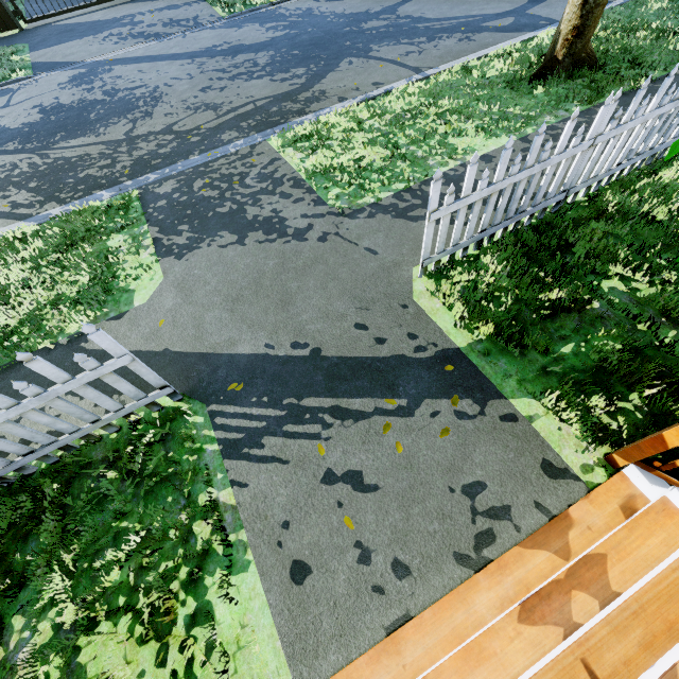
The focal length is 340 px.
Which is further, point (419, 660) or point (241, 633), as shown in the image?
point (241, 633)

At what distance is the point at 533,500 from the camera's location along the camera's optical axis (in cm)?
240

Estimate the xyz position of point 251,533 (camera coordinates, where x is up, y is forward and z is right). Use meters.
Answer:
(-1.42, 2.49, -0.64)

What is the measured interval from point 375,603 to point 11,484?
3.21 m

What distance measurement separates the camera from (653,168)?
4121 millimetres

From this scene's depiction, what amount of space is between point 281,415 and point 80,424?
6.39ft

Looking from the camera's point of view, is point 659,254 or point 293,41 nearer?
point 659,254

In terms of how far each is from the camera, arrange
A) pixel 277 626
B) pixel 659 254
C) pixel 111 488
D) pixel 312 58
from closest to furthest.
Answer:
pixel 277 626, pixel 111 488, pixel 659 254, pixel 312 58

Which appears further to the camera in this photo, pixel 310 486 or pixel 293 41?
pixel 293 41

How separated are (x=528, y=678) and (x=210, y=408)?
276 cm

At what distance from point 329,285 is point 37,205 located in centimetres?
538

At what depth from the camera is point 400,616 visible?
213 centimetres

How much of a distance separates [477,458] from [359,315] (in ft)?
5.64

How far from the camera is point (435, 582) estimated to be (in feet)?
7.25

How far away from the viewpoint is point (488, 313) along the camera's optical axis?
3.17 m

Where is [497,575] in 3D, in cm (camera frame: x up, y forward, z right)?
(-146, 210, 97)

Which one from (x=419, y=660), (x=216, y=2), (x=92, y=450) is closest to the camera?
(x=419, y=660)

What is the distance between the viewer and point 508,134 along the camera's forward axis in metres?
5.07

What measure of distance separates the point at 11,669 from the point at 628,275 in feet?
19.3

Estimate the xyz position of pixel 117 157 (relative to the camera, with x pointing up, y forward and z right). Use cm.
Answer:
(328, 612, -400)

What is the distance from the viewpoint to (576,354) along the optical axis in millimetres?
2986

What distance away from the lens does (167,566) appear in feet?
7.96

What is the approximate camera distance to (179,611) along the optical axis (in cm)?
229
